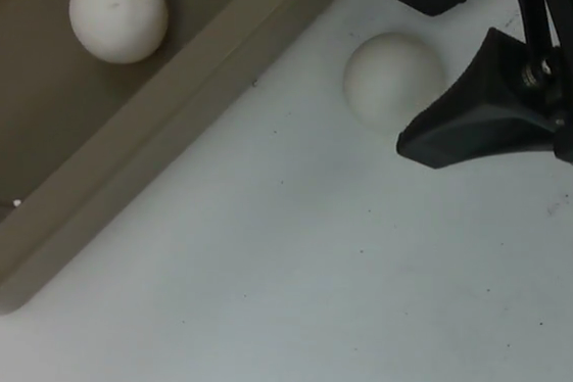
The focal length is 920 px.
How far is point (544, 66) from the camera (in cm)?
28.2
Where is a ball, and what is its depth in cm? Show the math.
Position in the image: (116, 3)
Edge pixels: (69, 14), (168, 14)
Apparent span = 168 - 69 = 99 px
Actual span: about 4.1 cm
Distance = focal length * actual span / apparent span = 920 * 4.1 / 99 = 38.1 cm
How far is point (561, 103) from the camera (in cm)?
27.6
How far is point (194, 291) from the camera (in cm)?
37.9
